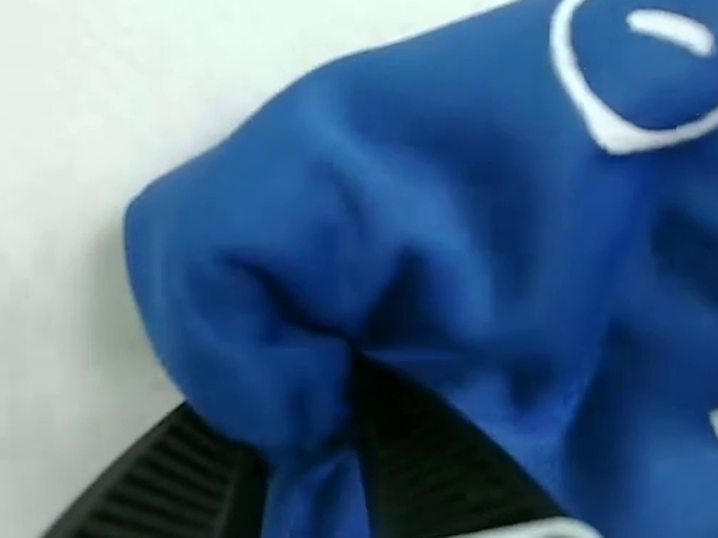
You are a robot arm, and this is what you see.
Question: What's the range from the camera to the point at 87,494 (cm)?
Answer: about 8.5 cm

Question: Looking at this photo, what's the depth of the point at 507,9 (cm)?
Answer: about 11.0 cm

Question: How far does the camera sit from the point at 664,95 (cm)?
Answer: about 10.8 cm

Question: Could you estimate how far the point at 334,125 is from the camera (cm)?
Answer: about 10.2 cm

Question: How far from the point at 87,494 is the point at 125,69 (cm)?
Answer: about 7.1 cm

